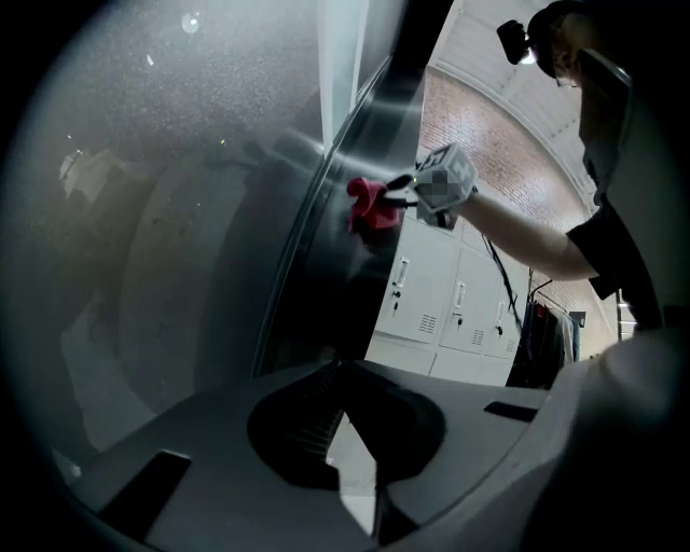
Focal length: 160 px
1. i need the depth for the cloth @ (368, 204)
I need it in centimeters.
30.7
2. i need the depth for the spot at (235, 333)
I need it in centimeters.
18.9
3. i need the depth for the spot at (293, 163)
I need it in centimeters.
19.6
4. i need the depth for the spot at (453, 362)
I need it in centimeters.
53.3
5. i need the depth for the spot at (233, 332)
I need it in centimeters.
18.4
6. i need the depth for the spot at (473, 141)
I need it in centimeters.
121.9
